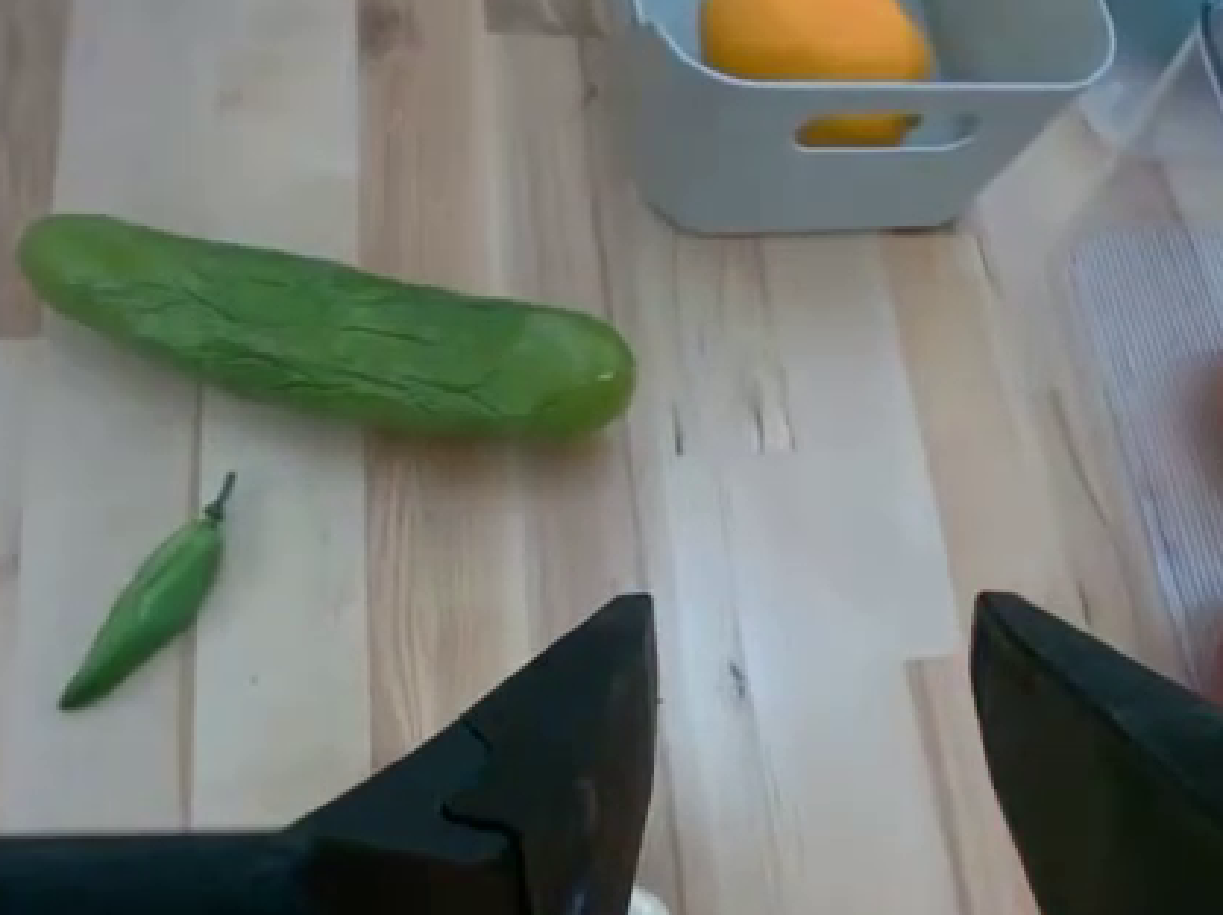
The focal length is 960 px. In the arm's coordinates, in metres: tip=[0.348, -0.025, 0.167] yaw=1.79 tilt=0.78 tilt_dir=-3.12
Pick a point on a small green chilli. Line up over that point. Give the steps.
Small green chilli: at (162, 599)
Where the gripper would land: (644, 779)
Offset right in the picture ≈ -0.127 m
Offset up in the picture ≈ 0.040 m
Picture right, in the arm's axes = (cos(yaw), sin(yaw)) = (cos(1.79), sin(1.79)) = (-0.217, 0.976)
Picture up, in the arm's axes = (-sin(yaw), cos(yaw)) = (-0.976, -0.217)
Move = offset right × picture right + offset up × picture up = -0.127 × (-0.217, 0.976) + 0.040 × (-0.976, -0.217) = (-0.011, -0.133) m
Target = tip + move = (0.348, -0.025) + (-0.011, -0.133) = (0.337, -0.158) m
Distance to move = √((-0.011)² + (-0.133)²) = 0.133 m
Lined up before moving (within 0.02 m)? 0.133 ≥ 0.02, so no
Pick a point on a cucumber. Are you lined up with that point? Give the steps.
Cucumber: at (312, 335)
Where the gripper would land: (644, 779)
Offset right in the picture ≈ -0.095 m
Offset up in the picture ≈ 0.105 m
Picture right, in the arm's axes = (cos(yaw), sin(yaw)) = (cos(1.79), sin(1.79)) = (-0.217, 0.976)
Picture up, in the arm's axes = (-sin(yaw), cos(yaw)) = (-0.976, -0.217)
Move = offset right × picture right + offset up × picture up = -0.095 × (-0.217, 0.976) + 0.105 × (-0.976, -0.217) = (-0.082, -0.116) m
Target = tip + move = (0.348, -0.025) + (-0.082, -0.116) = (0.266, -0.141) m
Distance to move = √((-0.082)² + (-0.116)²) = 0.142 m
Lined up (within 0.02 m)? 0.142 ≥ 0.02, so no
